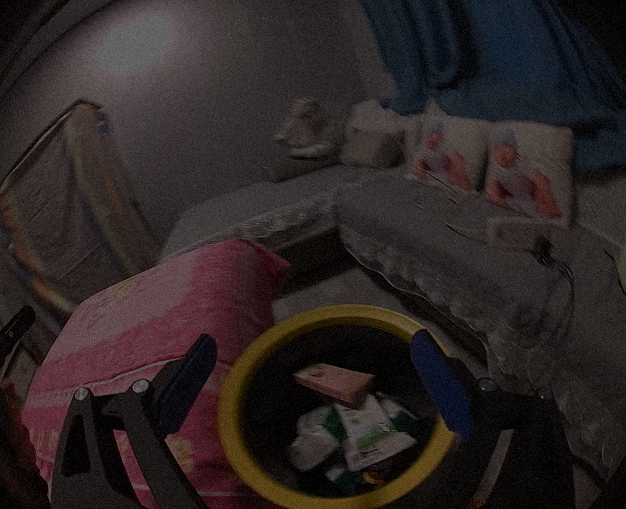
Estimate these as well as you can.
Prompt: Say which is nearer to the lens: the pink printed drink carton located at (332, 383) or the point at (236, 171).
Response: The pink printed drink carton located at (332, 383)

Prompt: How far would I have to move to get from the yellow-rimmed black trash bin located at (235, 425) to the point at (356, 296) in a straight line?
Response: ~0.977 meters

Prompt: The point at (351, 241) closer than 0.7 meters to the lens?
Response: No

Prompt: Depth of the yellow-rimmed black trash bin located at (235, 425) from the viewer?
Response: ~0.214 meters

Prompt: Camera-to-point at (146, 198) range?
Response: ~1.628 meters

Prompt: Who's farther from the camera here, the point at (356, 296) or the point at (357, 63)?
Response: The point at (357, 63)

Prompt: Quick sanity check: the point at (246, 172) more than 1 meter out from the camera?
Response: Yes

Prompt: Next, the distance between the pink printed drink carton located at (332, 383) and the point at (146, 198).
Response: ~2.041 meters

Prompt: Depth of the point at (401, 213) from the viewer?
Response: ~0.794 meters

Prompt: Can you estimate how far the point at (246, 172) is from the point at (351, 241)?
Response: ~1.241 meters

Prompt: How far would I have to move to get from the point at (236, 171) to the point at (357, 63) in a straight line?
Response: ~1.599 meters

